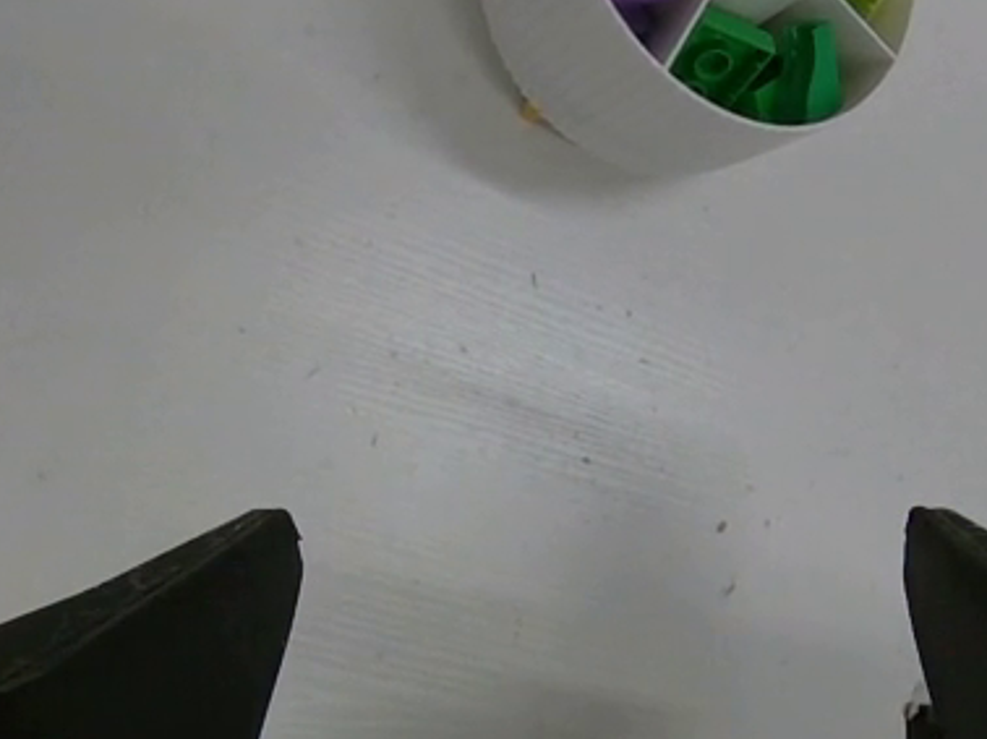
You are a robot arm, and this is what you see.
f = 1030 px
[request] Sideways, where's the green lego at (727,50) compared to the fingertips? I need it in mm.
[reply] Roughly 38mm to the right for the green lego at (727,50).
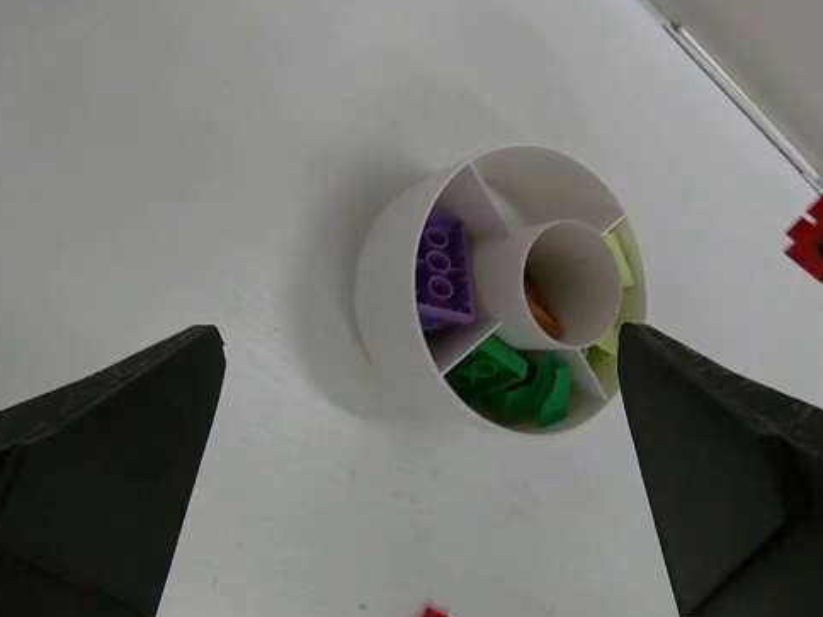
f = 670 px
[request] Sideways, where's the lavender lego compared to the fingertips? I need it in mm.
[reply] Roughly 7mm to the right for the lavender lego.
